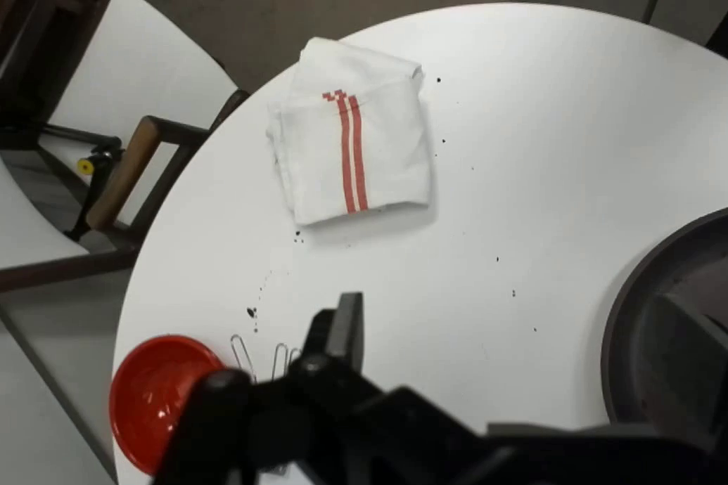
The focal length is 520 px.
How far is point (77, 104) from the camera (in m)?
1.227
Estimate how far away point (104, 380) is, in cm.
110.5
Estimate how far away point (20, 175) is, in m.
1.221
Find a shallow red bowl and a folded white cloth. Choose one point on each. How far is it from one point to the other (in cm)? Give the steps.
Shallow red bowl: pixel (155, 393), depth: about 64.2 cm
Folded white cloth: pixel (390, 154), depth: about 59.3 cm
Gap across the image: about 41.0 cm
Depth gap = 64.2 - 59.3 = 4.9 cm
Distance = sqrt(gap across the image^2 + depth gap^2) = sqrt(41.0^2 + 4.9^2) = 41.3 cm
